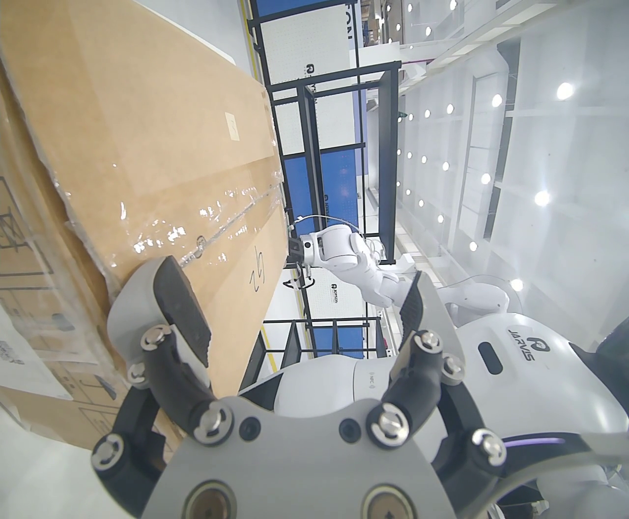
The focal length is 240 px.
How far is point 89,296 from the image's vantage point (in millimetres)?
80

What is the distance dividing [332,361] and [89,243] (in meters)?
0.584

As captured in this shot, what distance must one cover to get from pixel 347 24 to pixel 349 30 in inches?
2.56

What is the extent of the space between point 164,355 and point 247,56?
3.155 metres

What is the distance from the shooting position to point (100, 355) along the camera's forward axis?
0.088 meters

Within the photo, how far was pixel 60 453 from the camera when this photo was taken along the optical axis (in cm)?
18.2

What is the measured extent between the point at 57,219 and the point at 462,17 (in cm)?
536.9

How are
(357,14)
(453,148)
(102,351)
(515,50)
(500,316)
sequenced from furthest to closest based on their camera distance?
1. (453,148)
2. (515,50)
3. (357,14)
4. (500,316)
5. (102,351)

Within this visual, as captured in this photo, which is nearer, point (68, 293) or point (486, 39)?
point (68, 293)

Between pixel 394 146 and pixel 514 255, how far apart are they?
4.051m

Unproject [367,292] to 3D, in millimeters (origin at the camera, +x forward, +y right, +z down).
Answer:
(612, 174, 75)

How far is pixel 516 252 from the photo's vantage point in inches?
139.90

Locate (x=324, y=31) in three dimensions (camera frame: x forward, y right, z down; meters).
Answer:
(2.354, 0.255, -2.460)

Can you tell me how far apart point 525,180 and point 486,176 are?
0.679 meters

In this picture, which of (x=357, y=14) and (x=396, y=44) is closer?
(x=357, y=14)

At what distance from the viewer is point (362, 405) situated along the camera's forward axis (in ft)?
0.202

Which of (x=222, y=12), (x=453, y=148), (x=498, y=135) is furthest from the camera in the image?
(x=453, y=148)

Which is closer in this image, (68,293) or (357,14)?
(68,293)

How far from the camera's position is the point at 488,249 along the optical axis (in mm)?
4045

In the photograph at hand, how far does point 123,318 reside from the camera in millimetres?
81

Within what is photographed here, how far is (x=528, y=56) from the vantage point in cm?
277.7

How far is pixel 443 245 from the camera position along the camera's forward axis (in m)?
4.998

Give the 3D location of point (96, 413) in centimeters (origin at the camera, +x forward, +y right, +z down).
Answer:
(11.6, -10.9, 8.0)
